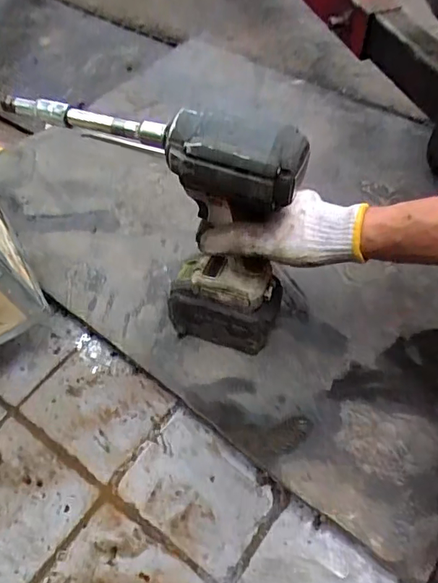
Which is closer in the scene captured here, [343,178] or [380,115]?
[343,178]

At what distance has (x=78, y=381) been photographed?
1.970 feet

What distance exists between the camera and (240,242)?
0.448 m

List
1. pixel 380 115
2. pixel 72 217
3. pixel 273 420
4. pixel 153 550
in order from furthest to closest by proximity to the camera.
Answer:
pixel 380 115 > pixel 72 217 > pixel 273 420 > pixel 153 550

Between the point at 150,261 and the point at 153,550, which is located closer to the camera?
the point at 153,550

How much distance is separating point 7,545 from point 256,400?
294mm

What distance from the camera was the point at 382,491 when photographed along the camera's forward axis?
0.487 meters

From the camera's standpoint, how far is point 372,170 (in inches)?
31.45

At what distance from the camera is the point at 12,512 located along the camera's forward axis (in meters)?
0.511

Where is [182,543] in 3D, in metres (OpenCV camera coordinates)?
(-0.037, 0.253, 0.486)

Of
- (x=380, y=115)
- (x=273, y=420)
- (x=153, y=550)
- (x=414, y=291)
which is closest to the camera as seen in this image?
(x=153, y=550)

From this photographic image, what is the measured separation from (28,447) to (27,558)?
11.4 cm

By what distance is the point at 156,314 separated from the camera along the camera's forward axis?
626mm

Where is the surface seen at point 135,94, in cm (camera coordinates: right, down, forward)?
(-16.2, -38.5, 96.1)

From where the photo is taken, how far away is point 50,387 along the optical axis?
23.38 inches

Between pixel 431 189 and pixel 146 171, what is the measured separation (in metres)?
0.467

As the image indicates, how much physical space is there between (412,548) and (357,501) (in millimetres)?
62

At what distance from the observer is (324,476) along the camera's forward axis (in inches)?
19.48

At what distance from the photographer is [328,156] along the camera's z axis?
0.793 m

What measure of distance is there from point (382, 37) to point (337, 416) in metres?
0.641

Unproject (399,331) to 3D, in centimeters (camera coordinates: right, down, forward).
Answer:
(22.9, 5.0, 61.0)

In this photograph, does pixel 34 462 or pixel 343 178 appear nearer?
pixel 34 462

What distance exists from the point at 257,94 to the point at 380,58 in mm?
261
